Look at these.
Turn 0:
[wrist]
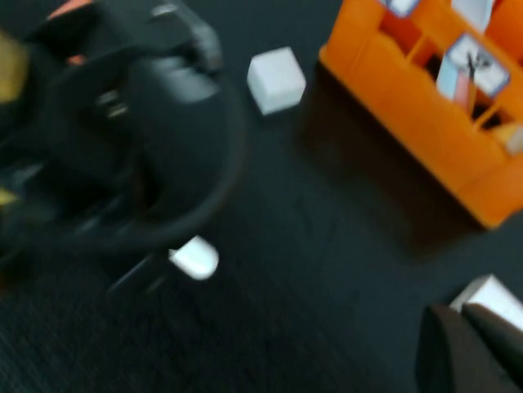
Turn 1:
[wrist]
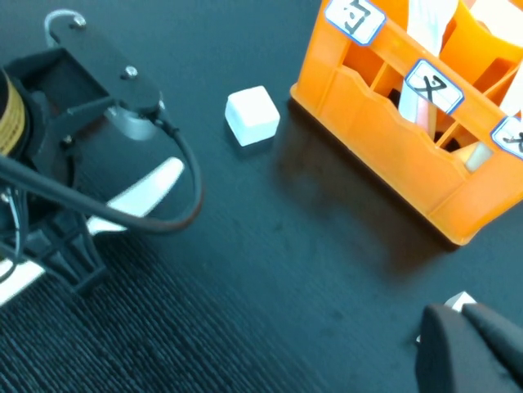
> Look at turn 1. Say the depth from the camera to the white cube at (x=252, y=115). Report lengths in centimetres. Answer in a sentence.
The white cube at (x=252, y=115) sits about 40.9 centimetres away.
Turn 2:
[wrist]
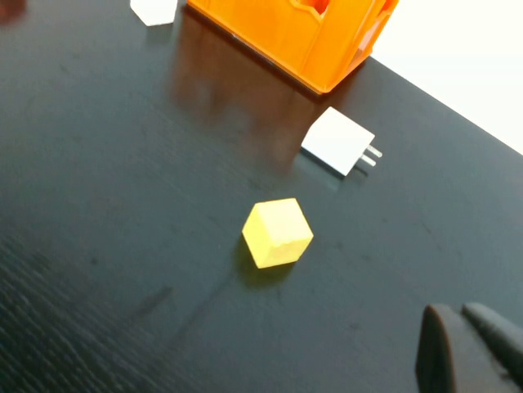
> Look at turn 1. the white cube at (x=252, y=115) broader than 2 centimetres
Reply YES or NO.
YES
